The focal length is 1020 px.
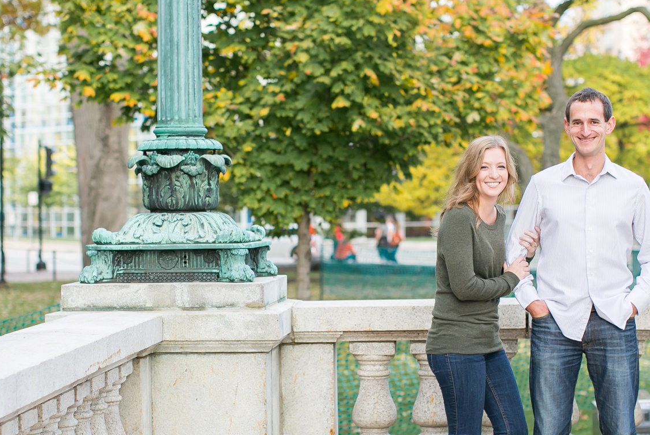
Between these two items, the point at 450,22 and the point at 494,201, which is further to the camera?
the point at 450,22

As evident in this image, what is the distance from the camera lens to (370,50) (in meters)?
11.9

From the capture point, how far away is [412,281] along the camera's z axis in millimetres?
19932

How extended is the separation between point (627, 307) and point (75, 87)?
10.9 m

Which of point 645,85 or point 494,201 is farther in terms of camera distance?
point 645,85

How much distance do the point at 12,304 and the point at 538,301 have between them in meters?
19.9

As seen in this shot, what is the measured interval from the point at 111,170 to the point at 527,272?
16551 mm

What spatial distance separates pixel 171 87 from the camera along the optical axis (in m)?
5.34

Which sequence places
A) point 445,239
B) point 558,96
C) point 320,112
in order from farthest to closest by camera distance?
1. point 558,96
2. point 320,112
3. point 445,239

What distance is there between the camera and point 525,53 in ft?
47.4

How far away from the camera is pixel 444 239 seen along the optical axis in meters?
4.14

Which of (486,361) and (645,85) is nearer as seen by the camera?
(486,361)

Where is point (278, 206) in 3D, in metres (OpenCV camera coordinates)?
(-0.57, -0.14, 12.61)

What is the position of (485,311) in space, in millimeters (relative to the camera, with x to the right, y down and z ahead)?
(663, 389, 4210)

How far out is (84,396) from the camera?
4.06 m

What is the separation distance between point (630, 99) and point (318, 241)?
15.7 m

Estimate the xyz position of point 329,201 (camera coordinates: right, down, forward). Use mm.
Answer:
(63, -195, 12928)

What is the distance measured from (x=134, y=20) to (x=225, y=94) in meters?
1.62

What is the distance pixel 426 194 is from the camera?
3180cm

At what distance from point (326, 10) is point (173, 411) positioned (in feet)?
23.8

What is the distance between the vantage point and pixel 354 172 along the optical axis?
1293 centimetres

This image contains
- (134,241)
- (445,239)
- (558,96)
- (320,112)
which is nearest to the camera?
(445,239)

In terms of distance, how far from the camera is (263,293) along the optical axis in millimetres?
5008
